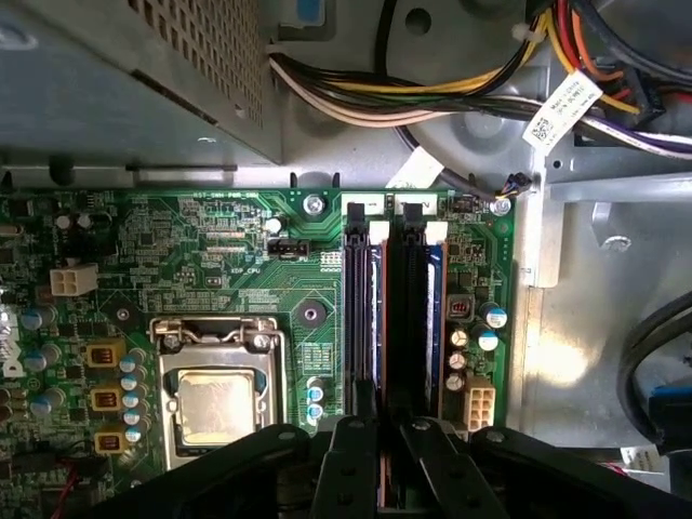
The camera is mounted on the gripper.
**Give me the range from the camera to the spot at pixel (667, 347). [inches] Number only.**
7.6

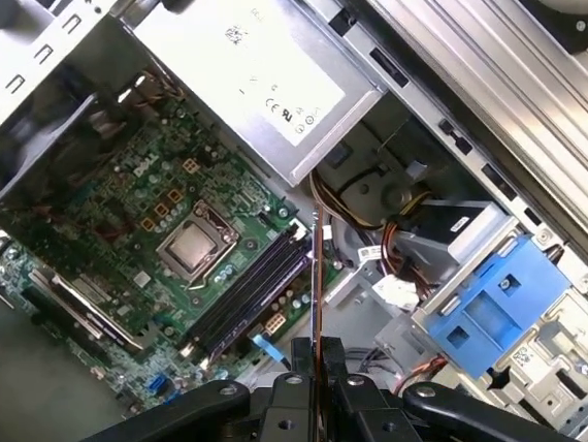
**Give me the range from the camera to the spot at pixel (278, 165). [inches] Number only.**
9.5

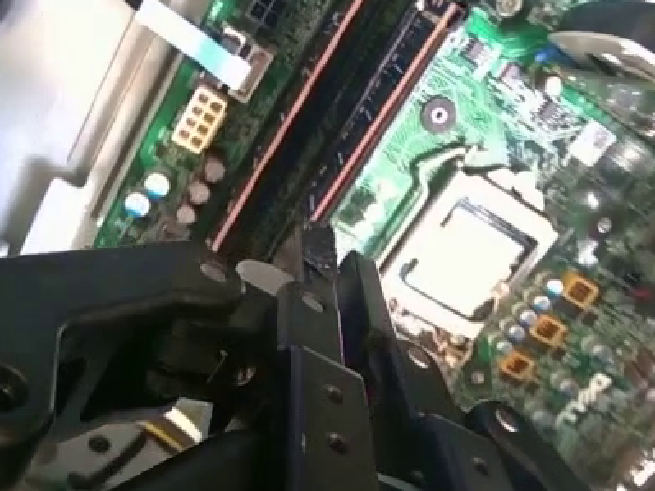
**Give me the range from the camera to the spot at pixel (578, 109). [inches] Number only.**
8.8

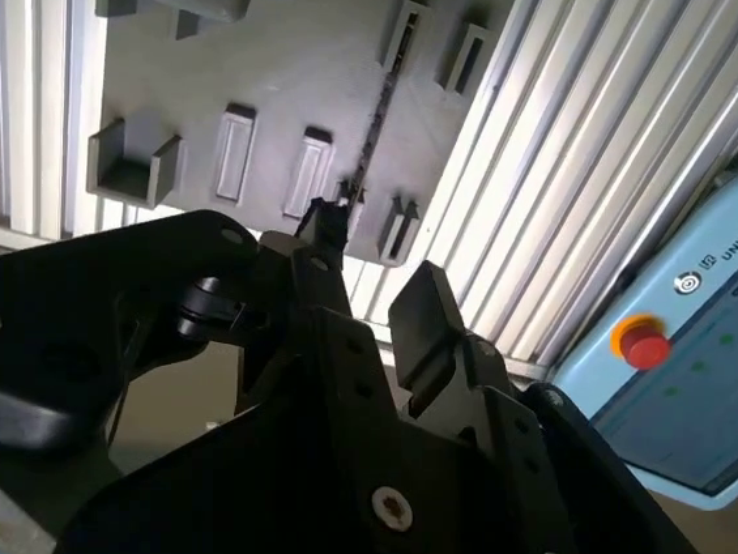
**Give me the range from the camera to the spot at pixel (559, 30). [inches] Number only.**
11.5

